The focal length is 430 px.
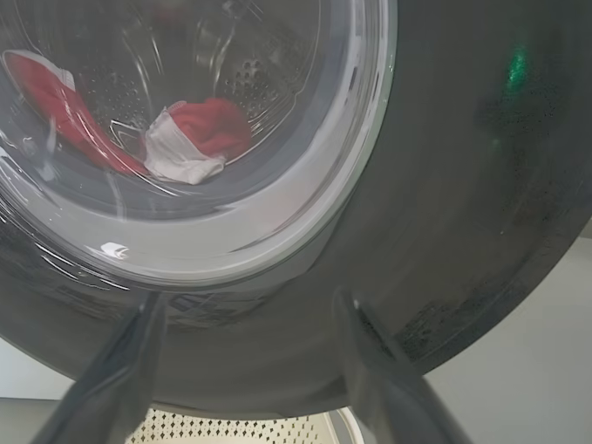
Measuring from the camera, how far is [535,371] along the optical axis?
0.82 metres

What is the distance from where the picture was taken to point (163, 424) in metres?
0.50

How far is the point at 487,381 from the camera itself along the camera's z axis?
0.77 m

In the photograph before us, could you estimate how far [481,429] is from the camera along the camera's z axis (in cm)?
67.5

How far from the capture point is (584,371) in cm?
85.9
